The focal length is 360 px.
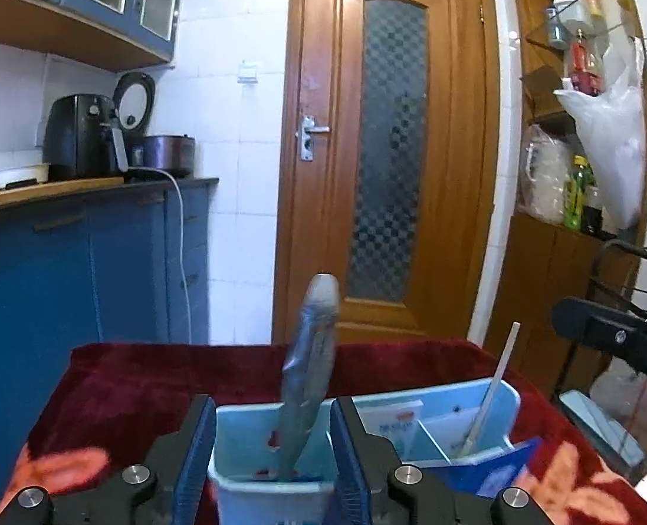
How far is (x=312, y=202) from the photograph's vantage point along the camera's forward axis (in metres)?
1.41

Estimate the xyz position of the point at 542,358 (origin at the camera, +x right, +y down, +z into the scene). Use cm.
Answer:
(66.9, 25.9, 92.4)

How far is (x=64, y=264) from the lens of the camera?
2.010ft

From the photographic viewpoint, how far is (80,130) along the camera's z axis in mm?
830

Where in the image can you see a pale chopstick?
[491,391]

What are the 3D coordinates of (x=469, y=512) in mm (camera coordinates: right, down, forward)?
(35, 54, 63)

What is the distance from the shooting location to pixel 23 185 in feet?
2.17

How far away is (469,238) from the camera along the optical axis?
1411mm

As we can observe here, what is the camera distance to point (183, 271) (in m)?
1.25

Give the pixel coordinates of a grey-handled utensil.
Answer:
(308, 367)

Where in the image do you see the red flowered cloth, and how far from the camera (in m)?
[120, 379], 0.337 m

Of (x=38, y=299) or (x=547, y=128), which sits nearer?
(x=38, y=299)

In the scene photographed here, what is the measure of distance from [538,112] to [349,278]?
1015 millimetres

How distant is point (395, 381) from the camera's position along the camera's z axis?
41.0 cm

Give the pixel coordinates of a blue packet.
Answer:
[497, 474]

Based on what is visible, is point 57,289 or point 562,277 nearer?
point 57,289

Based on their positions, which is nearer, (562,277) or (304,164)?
(562,277)

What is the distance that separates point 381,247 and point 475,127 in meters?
0.64

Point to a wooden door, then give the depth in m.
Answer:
[391, 144], 1.350 m

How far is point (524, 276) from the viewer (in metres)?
1.11

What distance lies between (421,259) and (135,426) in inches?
51.72

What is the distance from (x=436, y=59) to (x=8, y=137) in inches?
61.51
